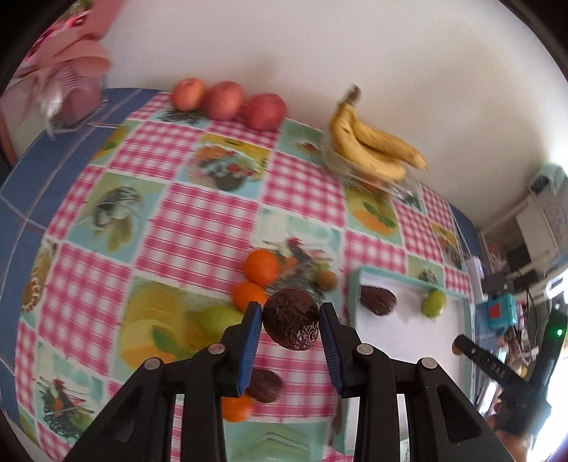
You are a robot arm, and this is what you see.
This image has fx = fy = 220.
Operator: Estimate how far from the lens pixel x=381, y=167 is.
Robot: 31.6 centimeters
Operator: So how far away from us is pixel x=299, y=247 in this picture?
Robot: 27.4 centimeters
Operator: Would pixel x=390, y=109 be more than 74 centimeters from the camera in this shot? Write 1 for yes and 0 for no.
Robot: 0
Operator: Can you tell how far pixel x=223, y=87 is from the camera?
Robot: 28.7 centimeters
